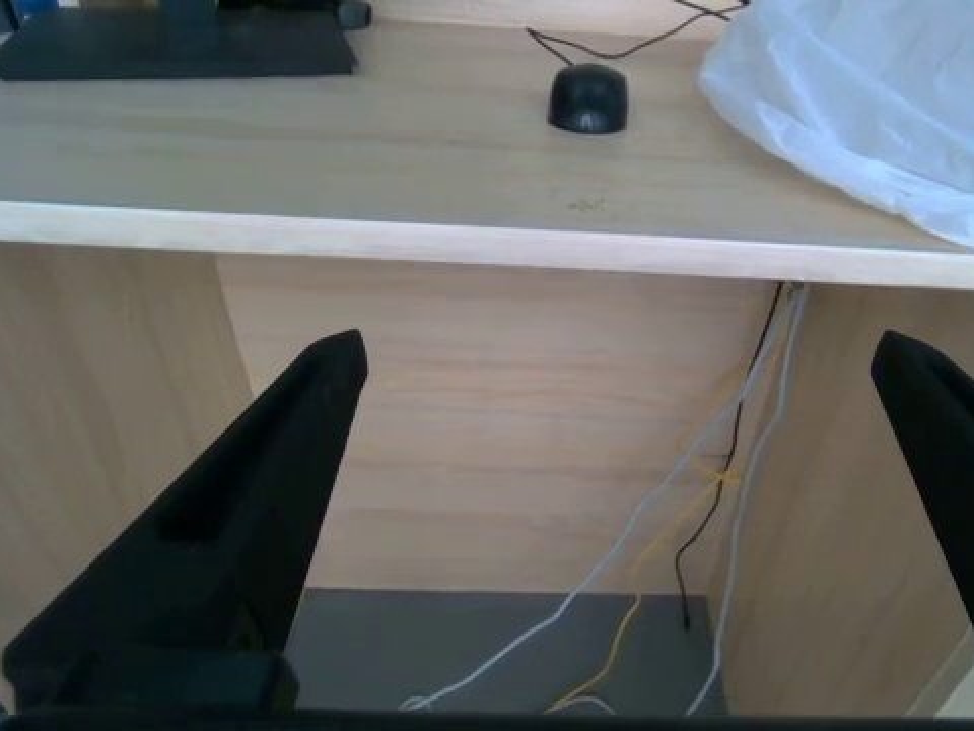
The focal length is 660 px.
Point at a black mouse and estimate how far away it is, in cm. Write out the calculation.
Position in the image: (591, 92)
Opposite edges: (550, 98), (628, 98)
Size in pixels = 628 - 550 = 78 px
True size ≈ 4.9 cm
Depth = focal length * true size / size in pixels = 660 * 4.9 / 78 = 41.5 cm
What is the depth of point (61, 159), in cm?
32.5
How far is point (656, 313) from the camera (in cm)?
85.6
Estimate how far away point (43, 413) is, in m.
0.549
